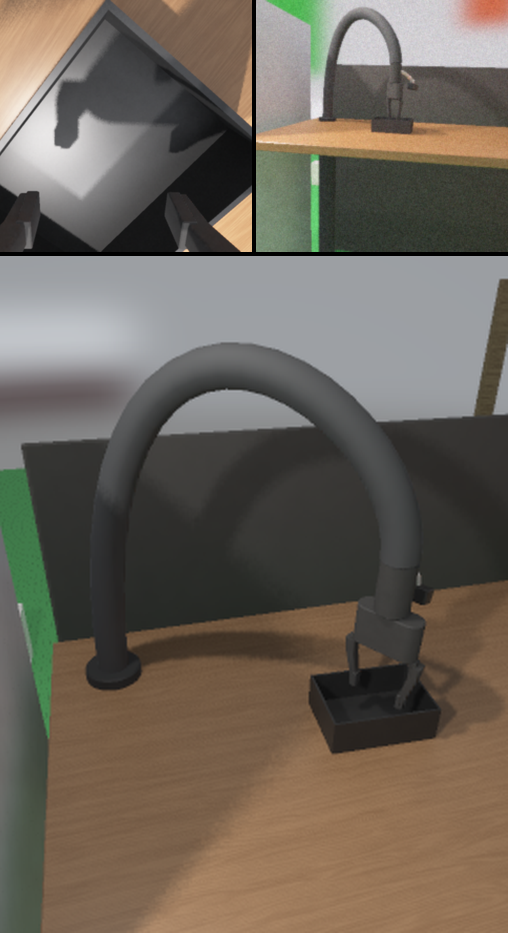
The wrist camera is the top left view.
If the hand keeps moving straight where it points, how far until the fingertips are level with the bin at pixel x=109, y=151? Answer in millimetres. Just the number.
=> 49
